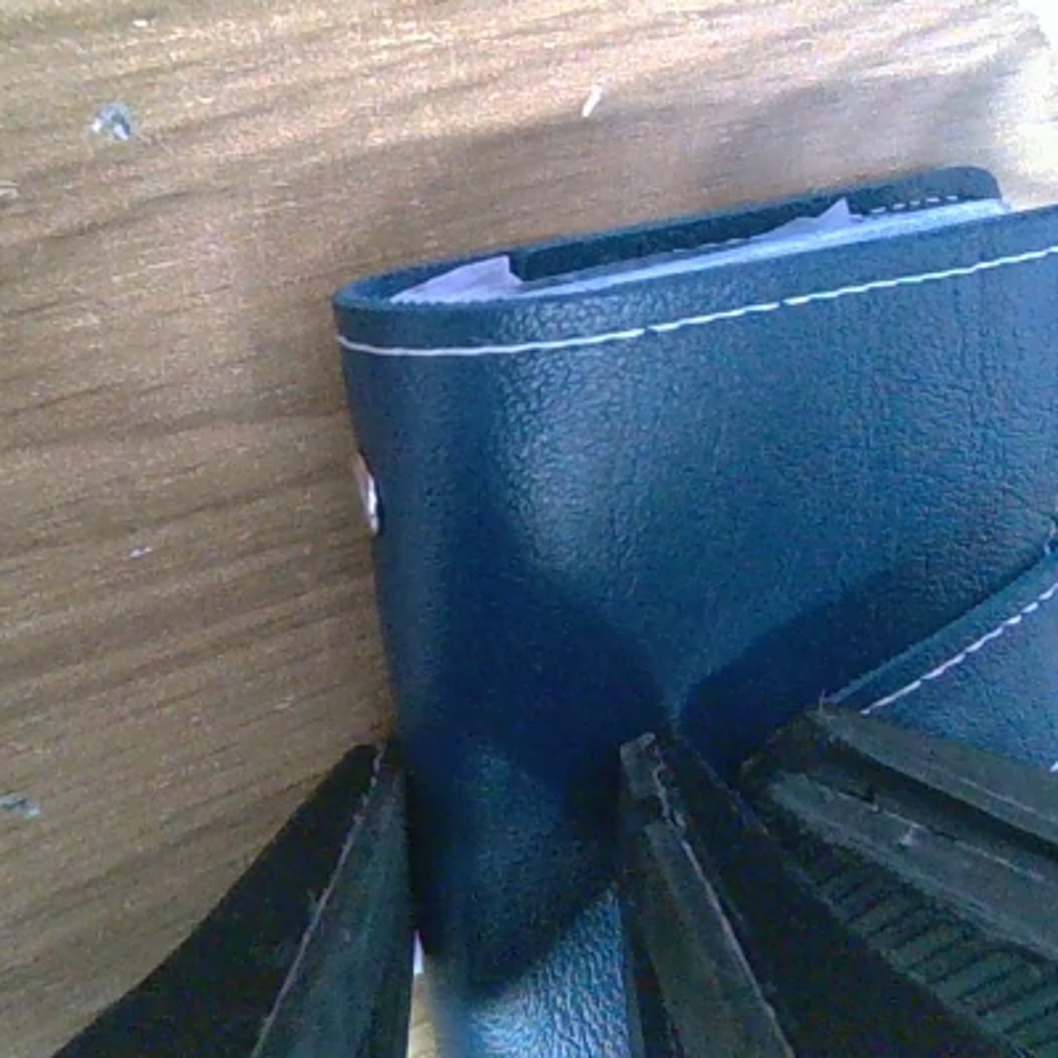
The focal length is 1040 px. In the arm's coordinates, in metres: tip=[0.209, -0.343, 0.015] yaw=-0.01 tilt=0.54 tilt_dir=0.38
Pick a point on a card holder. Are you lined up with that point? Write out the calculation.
Card holder: at (706, 499)
Where the gripper would land: (513, 805)
Offset right in the picture ≈ 0.012 m
Offset up in the picture ≈ 0.030 m
Picture right, in the arm's axes = (cos(yaw), sin(yaw)) = (cos(-0.01), sin(-0.01)) = (1.000, -0.010)
Picture up, in the arm's axes = (-sin(yaw), cos(yaw)) = (0.010, 1.000)
Move = offset right × picture right + offset up × picture up = 0.012 × (1.000, -0.010) + 0.030 × (0.010, 1.000) = (0.012, 0.030) m
New position = tip + move = (0.209, -0.343) + (0.012, 0.030) = (0.221, -0.313) m
Length of the move = √(0.012² + 0.030²) = 0.032 m
Lined up (within 0.02 m)? 0.032 ≥ 0.02, so no
